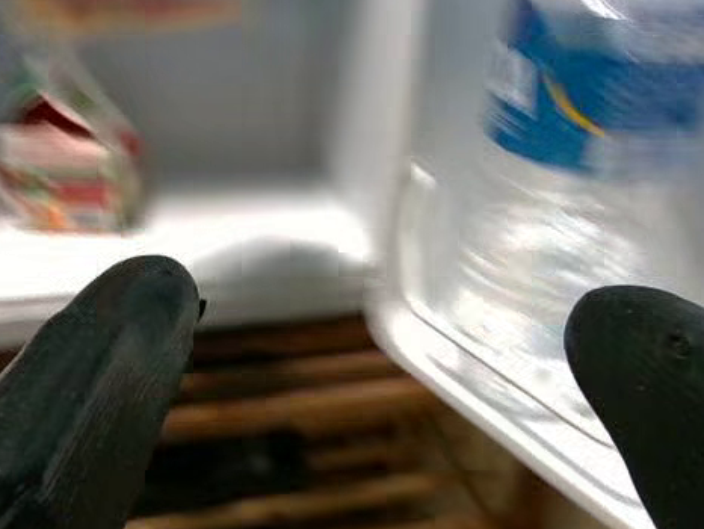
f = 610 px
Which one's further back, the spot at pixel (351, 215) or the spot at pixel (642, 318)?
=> My answer is the spot at pixel (351, 215).
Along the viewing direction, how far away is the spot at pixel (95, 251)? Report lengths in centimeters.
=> That's 38.5 cm.
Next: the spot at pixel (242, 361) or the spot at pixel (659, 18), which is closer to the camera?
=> The spot at pixel (659, 18).
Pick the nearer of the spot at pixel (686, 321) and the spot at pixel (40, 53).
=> The spot at pixel (686, 321) is closer.
